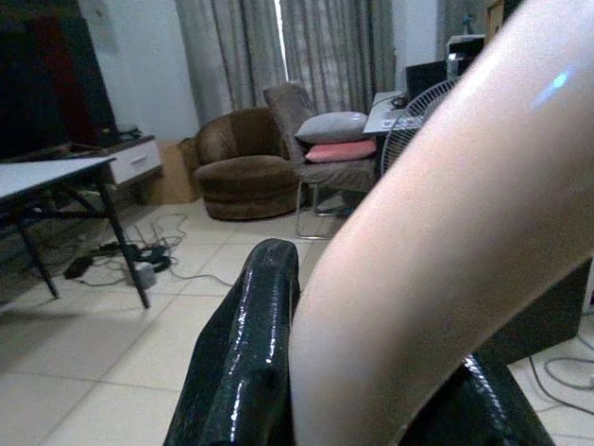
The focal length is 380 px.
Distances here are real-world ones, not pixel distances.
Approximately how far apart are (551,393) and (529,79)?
1.150m

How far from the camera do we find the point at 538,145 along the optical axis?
61 mm

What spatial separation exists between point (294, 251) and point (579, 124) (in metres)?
0.061

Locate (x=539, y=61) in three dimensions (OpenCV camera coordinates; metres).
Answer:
(0.040, -0.026, 0.062)

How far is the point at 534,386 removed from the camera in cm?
96.7

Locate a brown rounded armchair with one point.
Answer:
(245,165)

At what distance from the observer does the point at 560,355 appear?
1033 mm

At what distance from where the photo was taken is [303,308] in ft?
0.211

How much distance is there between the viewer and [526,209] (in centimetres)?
6.2

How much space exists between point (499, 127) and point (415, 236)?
2.3 centimetres

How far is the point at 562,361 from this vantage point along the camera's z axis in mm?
1018

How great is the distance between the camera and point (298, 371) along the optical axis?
61 millimetres

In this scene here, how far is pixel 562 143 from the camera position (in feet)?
0.196

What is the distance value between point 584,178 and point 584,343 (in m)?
1.291

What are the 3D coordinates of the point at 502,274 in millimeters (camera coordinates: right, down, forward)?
(35, 9, 65)
